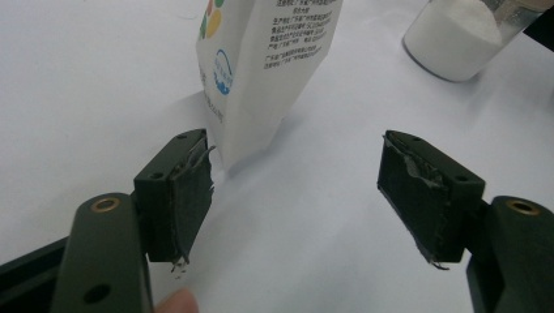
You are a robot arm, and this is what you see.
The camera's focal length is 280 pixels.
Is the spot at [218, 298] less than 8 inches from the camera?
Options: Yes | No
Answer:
Yes
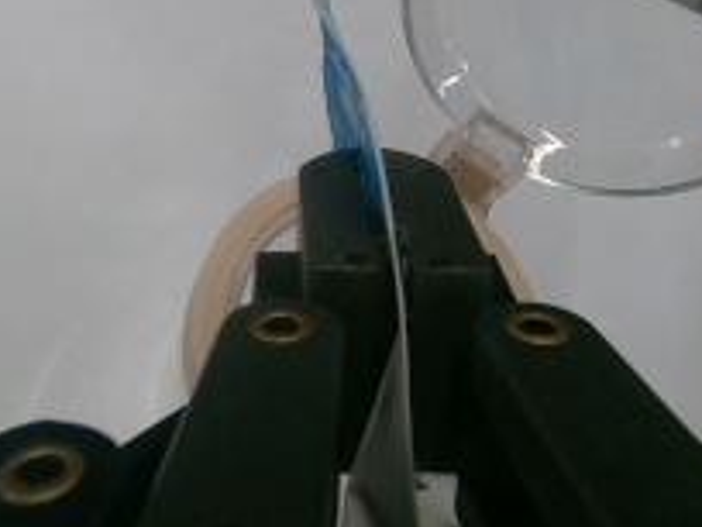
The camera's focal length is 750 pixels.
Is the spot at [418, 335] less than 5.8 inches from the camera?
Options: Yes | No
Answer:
Yes
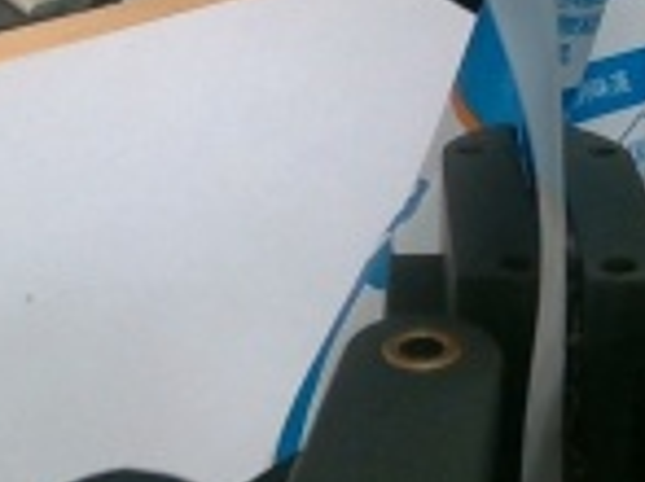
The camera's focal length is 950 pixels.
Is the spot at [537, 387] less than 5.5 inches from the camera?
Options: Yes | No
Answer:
Yes
